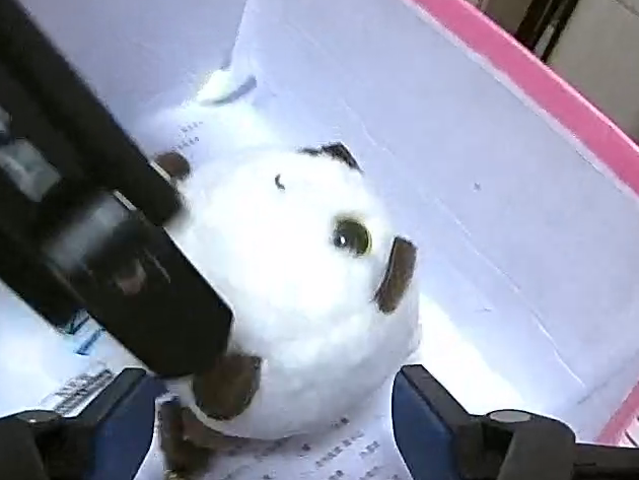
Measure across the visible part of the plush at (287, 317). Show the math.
True size ≈ 6.7 cm
Edges: (285, 150), (290, 436)
Apparent size = √((290 − 285)² + (436 − 150)²) = 286 px
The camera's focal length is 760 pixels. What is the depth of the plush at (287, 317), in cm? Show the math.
Depth = focal length × true size ÷ apparent size = 760 × 6.7 ÷ 286 = 17.8 cm
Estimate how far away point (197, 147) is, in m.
0.302
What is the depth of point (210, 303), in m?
0.119
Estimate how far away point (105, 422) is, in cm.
11.5
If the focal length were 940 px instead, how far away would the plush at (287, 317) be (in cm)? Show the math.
Depth = focal length × true size ÷ apparent size = 940 × 6.7 ÷ 286 = 22.0 cm
